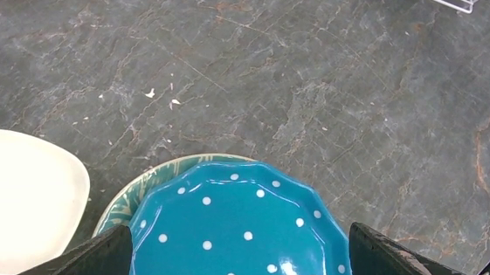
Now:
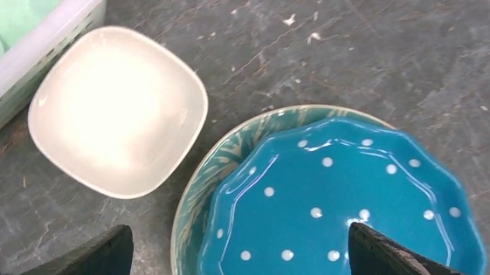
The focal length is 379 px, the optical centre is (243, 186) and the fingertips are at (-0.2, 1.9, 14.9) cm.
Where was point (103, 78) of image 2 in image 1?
out of view
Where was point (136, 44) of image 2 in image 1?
[13, 141]
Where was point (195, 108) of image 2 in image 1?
[79, 183]
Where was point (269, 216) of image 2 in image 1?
[167, 259]
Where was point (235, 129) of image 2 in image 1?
[121, 192]
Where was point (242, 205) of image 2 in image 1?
[141, 256]
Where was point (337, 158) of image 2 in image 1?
[214, 195]
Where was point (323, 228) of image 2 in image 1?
[217, 256]
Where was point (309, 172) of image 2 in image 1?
[193, 212]
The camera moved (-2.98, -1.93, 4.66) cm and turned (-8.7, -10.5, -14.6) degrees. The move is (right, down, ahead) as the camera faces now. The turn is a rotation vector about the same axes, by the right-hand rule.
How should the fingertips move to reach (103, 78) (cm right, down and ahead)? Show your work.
Match in image 1: out of view, so can't triangulate
Estimated depth ≈ 25.9 cm
Right of the camera ≈ -9.7 cm
Down from the camera ≈ -7.5 cm
Offset = (right, down, depth) - fingertips = (-9.7, -7.5, 25.9) - (-0.2, 1.9, 14.9) = (-9.5, -9.4, 11.0) cm
Between the fingers? no
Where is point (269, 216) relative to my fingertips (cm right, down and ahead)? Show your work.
Match in image 1: (167, 259)
Lens distortion: small
Corrected for the turn = (167, 259) rotated by (8.7, 10.5, 14.6) degrees = (229, 188)
Shift in x = 229 - 269 = -40 px
Pixels from centre = 229 - 243 = -14 px
Depth = (focal length · move right - pixels from centre · move ahead) / shift = (379 · (-2.98) - (-14) · 4.66) / (-40) = (-1129.42 - (-65.24)) / (-40) = -1064.18 / (-40) = 26.6 cm
Right of the camera = (x - centre x) · depth / focal length = (269 - 243) · 26.6 / 379 = 1.8 cm
Down from the camera = (y - centre y) · depth / focal length = (216 - 186) · 26.6 / 379 = 2.1 cm
Offset = (right, down, depth) - fingertips = (1.8, 2.1, 26.6) - (-0.2, 1.9, 14.9) = (2.0, 0.2, 11.7) cm
Between the fingers? no
